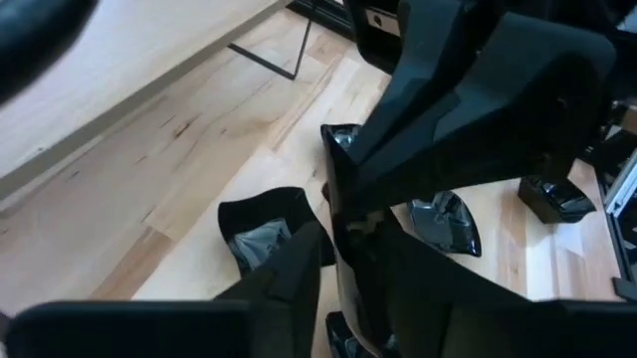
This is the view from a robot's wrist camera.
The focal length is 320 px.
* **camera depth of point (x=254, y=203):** 0.299 meters
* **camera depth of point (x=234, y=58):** 0.464 meters
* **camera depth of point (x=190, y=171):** 0.335 meters
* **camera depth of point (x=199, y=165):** 0.343 meters
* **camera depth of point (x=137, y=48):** 0.206 meters
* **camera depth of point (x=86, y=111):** 0.167 meters
